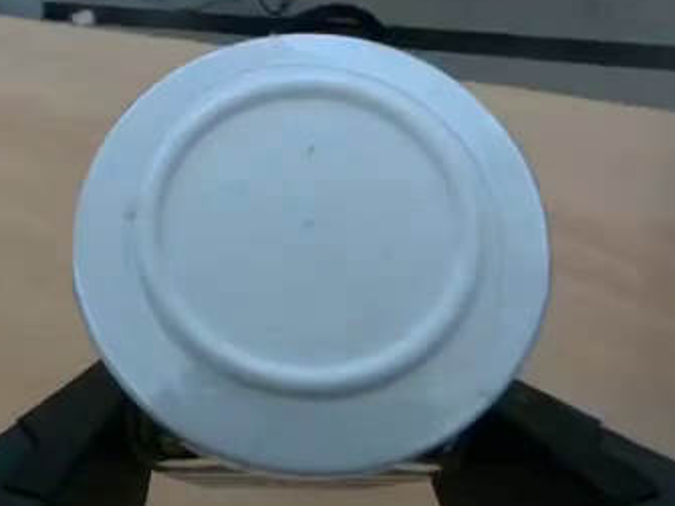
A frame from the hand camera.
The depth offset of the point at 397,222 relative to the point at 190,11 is -1.677 metres.
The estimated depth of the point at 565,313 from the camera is 0.214 metres.
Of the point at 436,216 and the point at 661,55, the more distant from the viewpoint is the point at 661,55.
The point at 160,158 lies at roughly 0.060 metres from the camera.
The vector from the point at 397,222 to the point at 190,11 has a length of 1.847 metres.
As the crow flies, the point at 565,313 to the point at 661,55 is 1.510 metres.
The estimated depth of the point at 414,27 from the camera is 1.624 metres.
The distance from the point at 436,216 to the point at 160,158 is 0.027 metres.
